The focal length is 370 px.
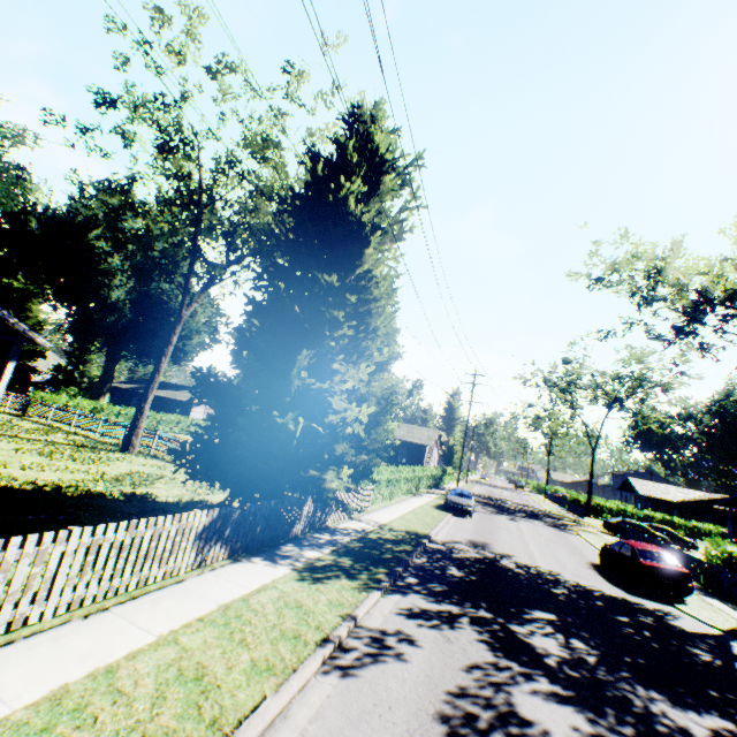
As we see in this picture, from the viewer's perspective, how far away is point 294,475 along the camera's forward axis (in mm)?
10281

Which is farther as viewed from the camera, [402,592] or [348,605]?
[402,592]

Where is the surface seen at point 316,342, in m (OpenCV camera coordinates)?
(-1.63, -0.81, 11.48)

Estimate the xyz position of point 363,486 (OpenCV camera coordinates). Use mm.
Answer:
(-258, 5876, 18344)

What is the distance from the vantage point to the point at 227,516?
8672mm

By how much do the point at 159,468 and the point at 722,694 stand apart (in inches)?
822

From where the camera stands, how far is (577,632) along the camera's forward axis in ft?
29.8

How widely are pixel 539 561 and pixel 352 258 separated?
15.0m

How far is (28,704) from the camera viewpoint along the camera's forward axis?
151 inches

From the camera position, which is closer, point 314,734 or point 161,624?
point 314,734

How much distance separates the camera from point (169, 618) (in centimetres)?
585

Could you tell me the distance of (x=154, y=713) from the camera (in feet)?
13.3

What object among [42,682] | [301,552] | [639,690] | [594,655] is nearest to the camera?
[42,682]

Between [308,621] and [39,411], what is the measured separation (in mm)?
30036

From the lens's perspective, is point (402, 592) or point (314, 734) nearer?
point (314, 734)

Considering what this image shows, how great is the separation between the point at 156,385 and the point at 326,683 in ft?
66.8

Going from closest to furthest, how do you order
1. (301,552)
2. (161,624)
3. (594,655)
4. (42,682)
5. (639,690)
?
(42,682), (161,624), (639,690), (594,655), (301,552)

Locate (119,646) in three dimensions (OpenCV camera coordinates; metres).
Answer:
(-3.37, 3.76, 4.98)

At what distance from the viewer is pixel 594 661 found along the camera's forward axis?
7758 mm

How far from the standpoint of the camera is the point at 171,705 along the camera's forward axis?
13.8 feet

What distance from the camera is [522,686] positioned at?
20.5 ft

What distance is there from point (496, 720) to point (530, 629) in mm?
4085

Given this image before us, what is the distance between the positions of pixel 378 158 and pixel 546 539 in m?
22.7
